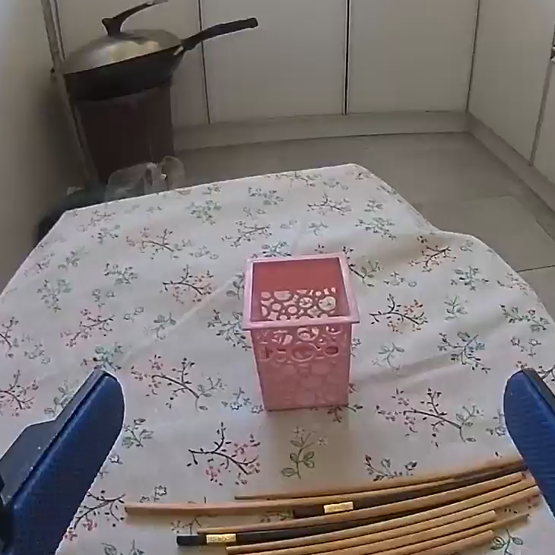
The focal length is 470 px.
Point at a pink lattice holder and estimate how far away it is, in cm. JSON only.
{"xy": [293, 361], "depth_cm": 32.6}
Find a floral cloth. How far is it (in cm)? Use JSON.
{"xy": [132, 289], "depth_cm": 47.0}
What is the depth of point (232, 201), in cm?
59.7
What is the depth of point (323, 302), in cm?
36.7
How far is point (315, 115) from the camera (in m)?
1.35
